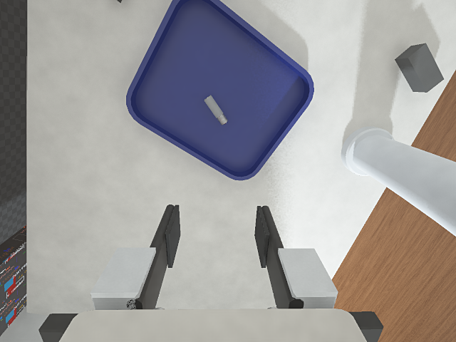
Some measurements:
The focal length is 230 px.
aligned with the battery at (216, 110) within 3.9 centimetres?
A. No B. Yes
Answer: B.
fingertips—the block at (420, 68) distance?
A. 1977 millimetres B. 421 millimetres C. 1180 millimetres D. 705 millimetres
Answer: B.
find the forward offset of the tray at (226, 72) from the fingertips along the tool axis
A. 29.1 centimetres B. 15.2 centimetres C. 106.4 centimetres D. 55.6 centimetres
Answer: A.
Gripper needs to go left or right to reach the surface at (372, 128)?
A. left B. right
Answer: B.
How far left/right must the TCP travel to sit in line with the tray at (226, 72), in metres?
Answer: Right by 0.011 metres
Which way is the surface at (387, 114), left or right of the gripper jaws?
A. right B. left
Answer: A.
